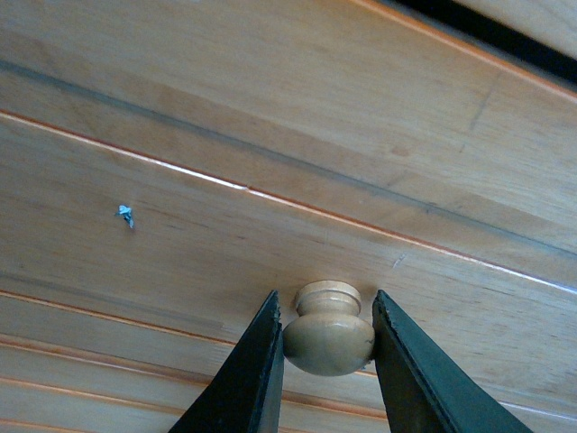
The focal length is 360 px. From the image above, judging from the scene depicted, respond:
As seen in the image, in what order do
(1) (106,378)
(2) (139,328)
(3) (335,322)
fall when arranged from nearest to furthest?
(3) (335,322) < (2) (139,328) < (1) (106,378)

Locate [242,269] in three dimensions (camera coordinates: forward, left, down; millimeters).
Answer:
(94, 12, 13)

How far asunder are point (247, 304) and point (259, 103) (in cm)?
6.4

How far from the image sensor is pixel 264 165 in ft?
0.235

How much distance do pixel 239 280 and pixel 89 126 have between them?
52 mm

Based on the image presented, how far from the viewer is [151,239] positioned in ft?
0.288

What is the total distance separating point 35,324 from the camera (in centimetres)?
12.3

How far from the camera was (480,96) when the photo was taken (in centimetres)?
6.0

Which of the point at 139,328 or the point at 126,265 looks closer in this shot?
the point at 126,265

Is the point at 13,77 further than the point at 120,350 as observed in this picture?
No

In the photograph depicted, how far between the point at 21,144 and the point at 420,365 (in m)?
0.091

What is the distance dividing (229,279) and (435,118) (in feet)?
0.210

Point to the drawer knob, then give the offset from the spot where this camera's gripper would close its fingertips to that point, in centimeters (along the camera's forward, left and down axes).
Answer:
(329,338), offset (-1.5, -0.2, 0.6)

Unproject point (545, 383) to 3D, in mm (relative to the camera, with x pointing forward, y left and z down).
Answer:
(135, -97, 62)

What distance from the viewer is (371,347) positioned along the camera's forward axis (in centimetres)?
9.0

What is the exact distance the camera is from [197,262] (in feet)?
0.306

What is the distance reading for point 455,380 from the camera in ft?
0.219

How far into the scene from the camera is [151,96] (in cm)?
6.3
